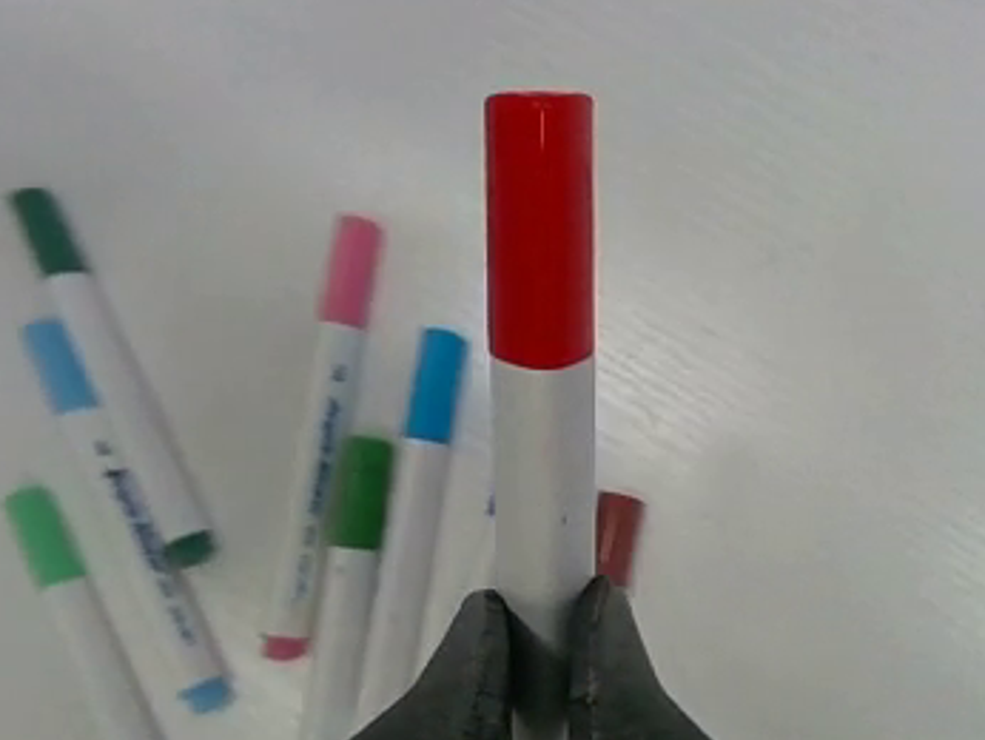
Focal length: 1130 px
The distance between the lens and the dark red cap seen at (539, 132) is 12.4 cm.
At full length, the dark red cap seen at (539, 132) measures close to 3.0 cm.
Side to side, the width of the dark red cap seen at (539, 132) is about 1.2 cm.
